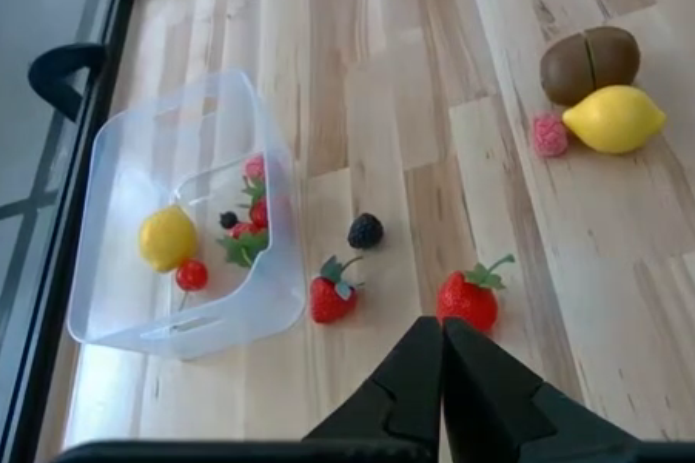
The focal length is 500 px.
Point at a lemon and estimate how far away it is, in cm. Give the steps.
Pixel: (617, 119)
Edge pixels: (592, 94), (638, 146)
Size in pixels = √((638 − 592)² + (146 − 94)²) = 69 px
Actual size ≈ 4.4 cm
Depth = focal length × actual size ÷ size in pixels = 500 × 4.4 ÷ 69 = 31.9 cm
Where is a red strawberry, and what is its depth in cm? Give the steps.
Pixel: (332, 292)
Edge pixels: (331, 321), (336, 258)
Size in pixels = √((336 − 331)² + (321 − 258)²) = 63 px
Actual size ≈ 4.5 cm
Depth = focal length × actual size ÷ size in pixels = 500 × 4.5 ÷ 63 = 35.7 cm
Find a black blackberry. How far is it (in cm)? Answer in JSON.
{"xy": [365, 233], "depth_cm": 35.0}
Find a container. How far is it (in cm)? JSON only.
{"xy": [174, 148], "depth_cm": 47.1}
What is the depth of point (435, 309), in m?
0.326
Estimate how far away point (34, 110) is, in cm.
218.9
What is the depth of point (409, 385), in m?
0.072
